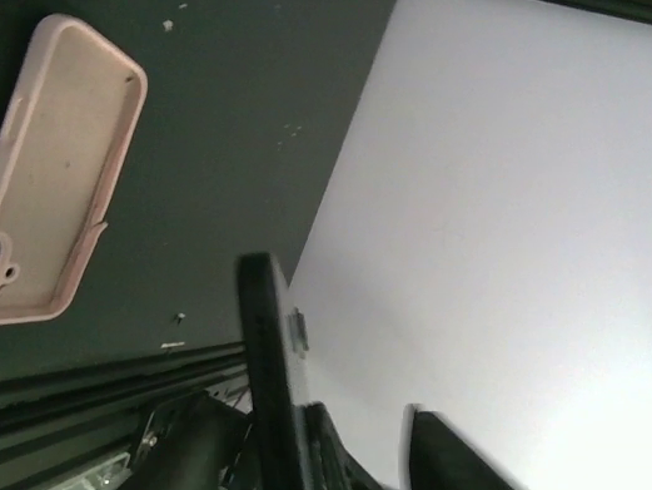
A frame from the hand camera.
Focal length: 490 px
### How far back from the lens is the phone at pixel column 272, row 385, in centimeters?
Depth: 8.5 centimeters.

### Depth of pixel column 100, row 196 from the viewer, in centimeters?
That's 28.3 centimeters.

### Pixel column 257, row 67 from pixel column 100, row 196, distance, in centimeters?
About 20.4 centimeters.

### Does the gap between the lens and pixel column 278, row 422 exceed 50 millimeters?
Yes.

